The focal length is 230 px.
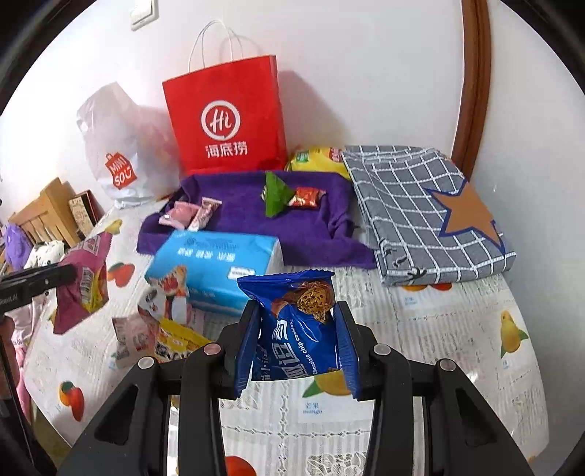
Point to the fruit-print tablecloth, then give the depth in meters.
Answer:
(438, 329), 0.212 meters

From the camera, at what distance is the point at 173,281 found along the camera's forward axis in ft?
0.627

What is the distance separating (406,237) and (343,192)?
0.137 meters

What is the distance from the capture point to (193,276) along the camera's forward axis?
21.9 centimetres

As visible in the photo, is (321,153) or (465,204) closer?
(465,204)

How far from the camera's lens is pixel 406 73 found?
348 millimetres

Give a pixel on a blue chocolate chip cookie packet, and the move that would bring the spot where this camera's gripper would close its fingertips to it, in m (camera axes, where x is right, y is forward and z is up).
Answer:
[296,329], offset (-0.001, -0.026, -0.002)

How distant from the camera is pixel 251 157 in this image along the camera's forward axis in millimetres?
420

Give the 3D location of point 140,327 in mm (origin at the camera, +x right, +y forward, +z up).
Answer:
(-185, 209, -94)

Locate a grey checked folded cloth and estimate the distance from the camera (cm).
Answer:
[428, 209], 34.0 cm

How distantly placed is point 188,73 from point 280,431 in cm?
53.6

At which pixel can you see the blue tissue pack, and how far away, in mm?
(215,263), 228 mm

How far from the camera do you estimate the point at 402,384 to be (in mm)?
56

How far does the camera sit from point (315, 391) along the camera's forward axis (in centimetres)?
18.1

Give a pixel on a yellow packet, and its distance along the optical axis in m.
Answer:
(313, 159), 0.446 m

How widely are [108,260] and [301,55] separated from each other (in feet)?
1.880

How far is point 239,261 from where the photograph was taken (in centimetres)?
22.8

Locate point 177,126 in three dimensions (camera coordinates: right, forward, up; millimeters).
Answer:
(-247, 370, 253)

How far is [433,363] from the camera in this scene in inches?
7.20

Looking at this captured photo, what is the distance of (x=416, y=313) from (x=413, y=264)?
0.196ft

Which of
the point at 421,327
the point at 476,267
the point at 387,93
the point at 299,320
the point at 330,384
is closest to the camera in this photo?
the point at 299,320

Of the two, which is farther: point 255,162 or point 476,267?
point 255,162
